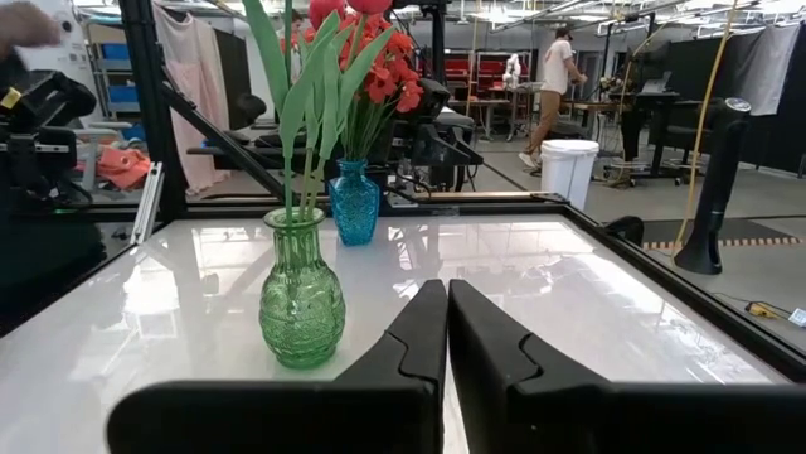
Q1. Which statement about distance from the camera is false: the small blue vase @ <354, 189> is nearer or the green vase @ <300, 295> is nearer?
A1. the small blue vase is nearer

Q2. If this photo were flipped upside down, would the green vase @ <300, 295> appear above the small blue vase @ <354, 189>?
A2. yes

Q3. In the OpenGL convention, where the camera looks down the negative z axis, which object has a z value nearer to zero, the small blue vase @ <354, 189> or the green vase @ <300, 295>?
A3. the green vase

